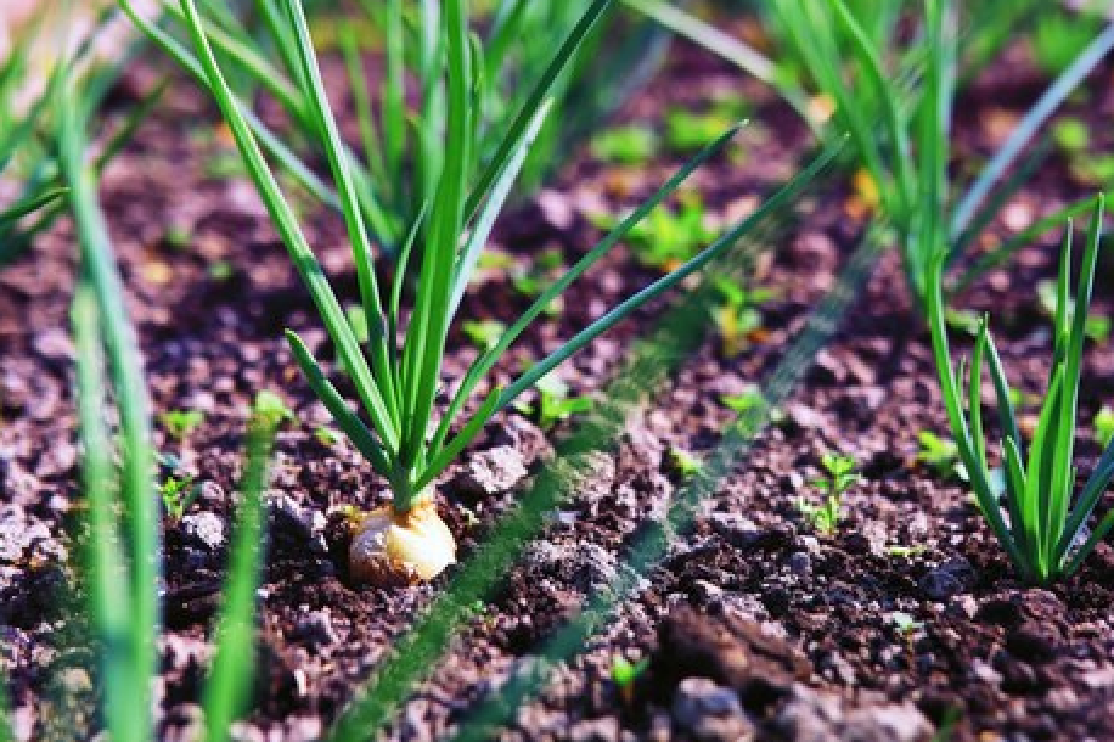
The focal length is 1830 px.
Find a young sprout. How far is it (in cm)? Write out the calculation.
Position in the image: (1049, 456)
Endpoints: (1049, 582), (1069, 227)
Size in pixels = sqrt((1069 - 1049)**2 + (582 - 227)**2) = 356 px
Physical size ~ 12.5 cm
Depth = focal length * physical size / size in pixels = 1830 * 12.5 / 356 = 64.3 cm
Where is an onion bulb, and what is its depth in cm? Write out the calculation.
Position in the image: (400, 546)
Endpoints: (349, 560), (451, 533)
Size in pixels = sqrt((451 - 349)**2 + (560 - 533)**2) = 106 px
Physical size ~ 3.8 cm
Depth = focal length * physical size / size in pixels = 1830 * 3.8 / 106 = 65.6 cm
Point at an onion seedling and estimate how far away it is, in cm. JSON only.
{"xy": [925, 127], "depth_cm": 82.7}
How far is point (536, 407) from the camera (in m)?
0.78
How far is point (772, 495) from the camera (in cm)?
73.0
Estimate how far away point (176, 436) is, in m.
0.77
